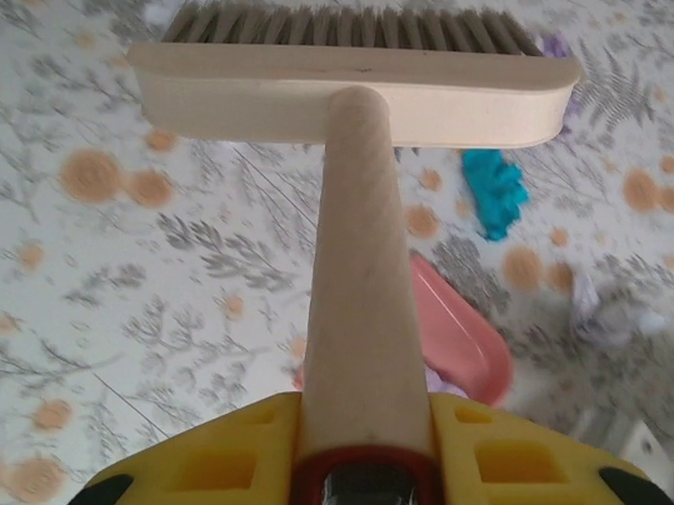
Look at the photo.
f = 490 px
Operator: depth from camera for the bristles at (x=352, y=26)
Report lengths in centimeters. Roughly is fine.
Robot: From where the picture was taken, the bristles at (x=352, y=26) is about 18 cm away.
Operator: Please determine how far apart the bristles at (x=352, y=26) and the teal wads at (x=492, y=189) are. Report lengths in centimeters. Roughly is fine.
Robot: The distance separating the bristles at (x=352, y=26) and the teal wads at (x=492, y=189) is roughly 26 cm.
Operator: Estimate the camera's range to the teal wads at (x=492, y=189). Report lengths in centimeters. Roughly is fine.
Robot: Seen from the camera, the teal wads at (x=492, y=189) lies at a depth of 41 cm.
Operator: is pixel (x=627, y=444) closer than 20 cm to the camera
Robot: No.
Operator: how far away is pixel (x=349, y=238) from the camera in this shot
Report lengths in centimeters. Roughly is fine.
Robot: Pixel (x=349, y=238) has a depth from the camera of 11 cm.
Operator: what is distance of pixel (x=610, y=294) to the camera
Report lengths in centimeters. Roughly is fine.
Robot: In camera coordinates, pixel (x=610, y=294) has a depth of 46 cm.
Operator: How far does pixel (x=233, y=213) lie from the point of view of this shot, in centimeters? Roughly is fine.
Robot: The depth of pixel (x=233, y=213) is 37 cm.
